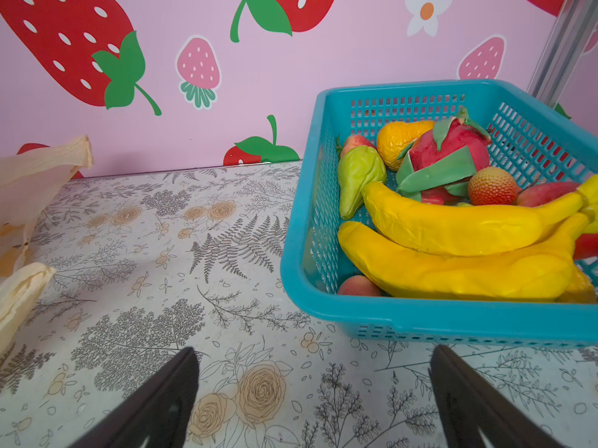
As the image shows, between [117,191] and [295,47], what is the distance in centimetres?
37.1

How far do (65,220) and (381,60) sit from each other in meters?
0.538

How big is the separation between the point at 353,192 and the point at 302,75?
22.1cm

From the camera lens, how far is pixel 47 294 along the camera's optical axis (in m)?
0.308

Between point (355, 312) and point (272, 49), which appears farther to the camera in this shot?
point (272, 49)

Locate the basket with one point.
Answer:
[466, 329]

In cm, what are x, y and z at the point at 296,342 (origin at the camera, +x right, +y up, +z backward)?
(-0.2, -9.9, -22.8)

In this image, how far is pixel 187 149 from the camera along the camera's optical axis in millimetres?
491

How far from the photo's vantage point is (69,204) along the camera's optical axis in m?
0.441

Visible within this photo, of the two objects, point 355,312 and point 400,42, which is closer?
point 355,312

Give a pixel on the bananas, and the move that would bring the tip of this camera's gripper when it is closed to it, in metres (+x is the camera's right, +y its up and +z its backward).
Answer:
(457, 267), offset (0.098, 0.022, -0.061)

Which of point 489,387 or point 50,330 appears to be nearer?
point 489,387

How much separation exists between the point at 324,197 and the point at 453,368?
0.187 meters

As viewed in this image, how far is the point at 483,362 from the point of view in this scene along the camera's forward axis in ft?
0.636

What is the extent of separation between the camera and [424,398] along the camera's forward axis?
184 mm

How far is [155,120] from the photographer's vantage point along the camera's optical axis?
1.505 ft

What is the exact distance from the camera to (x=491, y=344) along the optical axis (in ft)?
0.647

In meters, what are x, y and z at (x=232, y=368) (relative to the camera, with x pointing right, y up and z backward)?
(-0.056, -0.115, -0.221)

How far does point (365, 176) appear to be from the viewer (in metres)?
0.298
